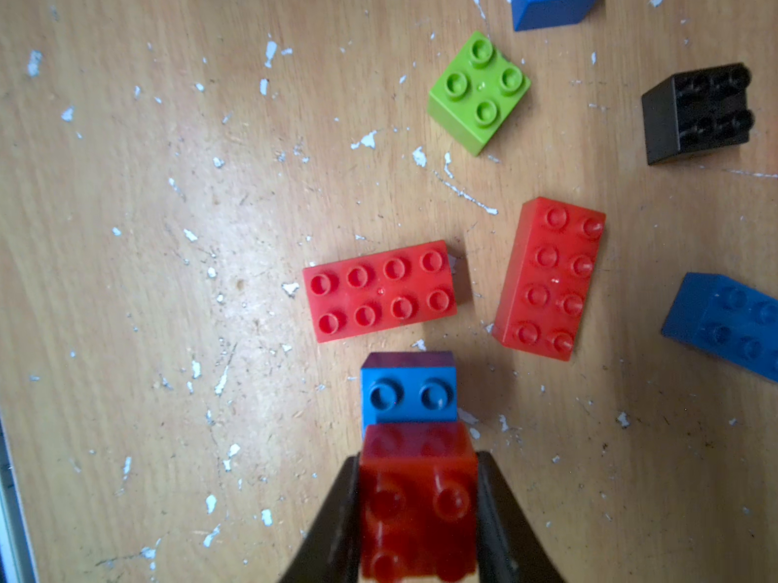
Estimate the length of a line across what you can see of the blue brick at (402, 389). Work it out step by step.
Real size ≈ 2.9 cm
Edge pixels: (361, 391), (456, 388)
Size in the image = √((456 − 361)² + (391 − 388)²) = 95 px
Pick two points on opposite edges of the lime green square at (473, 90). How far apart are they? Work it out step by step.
Real size ≈ 3.1 cm
Edge pixels: (446, 69), (507, 117)
Size in the image = √((507 − 446)² + (117 − 69)²) = 78 px
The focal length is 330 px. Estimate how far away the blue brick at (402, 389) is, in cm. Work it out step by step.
Depth = focal length × real size ÷ size in the image = 330 × 2.9 ÷ 95 = 10.1 cm
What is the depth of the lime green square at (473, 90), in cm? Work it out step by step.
Depth = focal length × real size ÷ size in the image = 330 × 3.1 ÷ 78 = 13.1 cm
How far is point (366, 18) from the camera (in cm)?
15.3
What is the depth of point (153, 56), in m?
0.153
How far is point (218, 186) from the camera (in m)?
0.158
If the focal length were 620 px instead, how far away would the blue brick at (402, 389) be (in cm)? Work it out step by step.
Depth = focal length × real size ÷ size in the image = 620 × 2.9 ÷ 95 = 18.9 cm
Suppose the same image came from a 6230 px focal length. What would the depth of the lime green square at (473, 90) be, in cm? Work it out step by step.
Depth = focal length × real size ÷ size in the image = 6230 × 3.1 ÷ 78 = 247.6 cm
